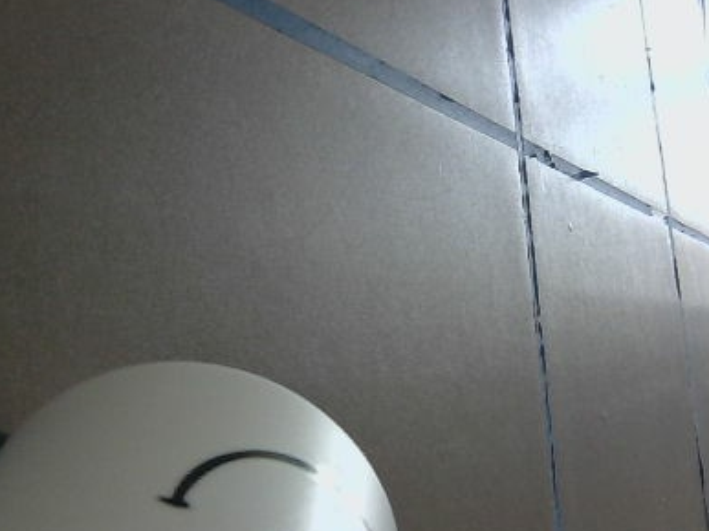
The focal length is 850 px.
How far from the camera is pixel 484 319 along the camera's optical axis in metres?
0.423

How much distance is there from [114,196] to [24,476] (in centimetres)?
12.6

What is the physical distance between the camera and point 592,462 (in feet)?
1.754

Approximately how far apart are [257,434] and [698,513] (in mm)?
725

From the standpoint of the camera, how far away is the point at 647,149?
0.777 metres

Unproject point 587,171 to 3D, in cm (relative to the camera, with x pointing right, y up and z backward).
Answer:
(16.5, 6.7, -60.5)

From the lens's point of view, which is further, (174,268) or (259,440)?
(174,268)

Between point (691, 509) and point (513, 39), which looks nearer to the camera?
point (513, 39)

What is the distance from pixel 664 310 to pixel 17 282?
65.2 centimetres

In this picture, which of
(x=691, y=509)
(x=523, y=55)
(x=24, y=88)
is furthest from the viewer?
(x=691, y=509)

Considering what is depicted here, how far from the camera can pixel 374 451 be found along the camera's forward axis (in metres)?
0.324

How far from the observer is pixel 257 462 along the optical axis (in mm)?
124

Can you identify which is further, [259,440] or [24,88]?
[24,88]

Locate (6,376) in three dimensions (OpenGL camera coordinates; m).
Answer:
(-0.080, -0.025, -0.194)

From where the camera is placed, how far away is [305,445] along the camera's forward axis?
13.7 centimetres

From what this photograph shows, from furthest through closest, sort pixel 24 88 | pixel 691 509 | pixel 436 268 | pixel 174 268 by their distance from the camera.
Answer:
pixel 691 509 > pixel 436 268 > pixel 174 268 > pixel 24 88

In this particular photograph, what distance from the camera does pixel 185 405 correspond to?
0.439 ft

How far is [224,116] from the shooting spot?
10.70 inches

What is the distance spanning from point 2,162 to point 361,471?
115mm

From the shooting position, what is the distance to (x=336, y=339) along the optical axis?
31.1 centimetres

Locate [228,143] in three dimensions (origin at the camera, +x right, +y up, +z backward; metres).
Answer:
(-0.041, 0.039, -0.271)

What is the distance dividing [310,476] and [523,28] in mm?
453

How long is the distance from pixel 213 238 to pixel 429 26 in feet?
0.668
